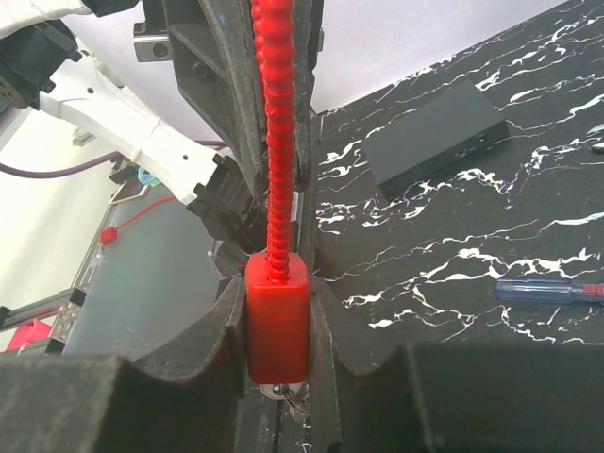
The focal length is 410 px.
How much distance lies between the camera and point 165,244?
2.495 feet

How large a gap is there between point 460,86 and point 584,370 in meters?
0.567

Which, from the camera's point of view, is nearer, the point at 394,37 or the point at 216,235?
the point at 216,235

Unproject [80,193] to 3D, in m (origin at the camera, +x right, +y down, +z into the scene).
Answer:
(-0.911, -0.134, 1.641)

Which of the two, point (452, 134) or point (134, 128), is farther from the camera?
point (452, 134)

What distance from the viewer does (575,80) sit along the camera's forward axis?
0.473 metres

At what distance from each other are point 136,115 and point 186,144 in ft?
0.203

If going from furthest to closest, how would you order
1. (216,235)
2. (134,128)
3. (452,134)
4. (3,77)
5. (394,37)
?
(394,37)
(216,235)
(452,134)
(134,128)
(3,77)

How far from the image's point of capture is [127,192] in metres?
1.008

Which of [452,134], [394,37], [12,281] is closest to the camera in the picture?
[452,134]

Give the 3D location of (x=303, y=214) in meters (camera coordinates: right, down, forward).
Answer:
(0.001, -0.017, 0.597)

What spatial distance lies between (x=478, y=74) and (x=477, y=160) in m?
0.163

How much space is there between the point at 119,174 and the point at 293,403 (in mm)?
855

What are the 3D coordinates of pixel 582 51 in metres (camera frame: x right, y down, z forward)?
(0.330, -0.206, 0.493)

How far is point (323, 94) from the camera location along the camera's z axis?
29.76 inches

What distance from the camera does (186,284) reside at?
25.50 inches

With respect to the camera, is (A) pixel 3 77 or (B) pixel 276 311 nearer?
(B) pixel 276 311

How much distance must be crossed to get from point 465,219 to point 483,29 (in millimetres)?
360

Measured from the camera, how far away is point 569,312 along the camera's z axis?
13.36 inches

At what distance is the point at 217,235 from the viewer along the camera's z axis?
1.743 feet

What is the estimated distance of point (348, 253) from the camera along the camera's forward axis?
505 millimetres

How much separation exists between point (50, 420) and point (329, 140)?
2.161 feet

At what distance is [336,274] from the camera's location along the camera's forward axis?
0.497 m
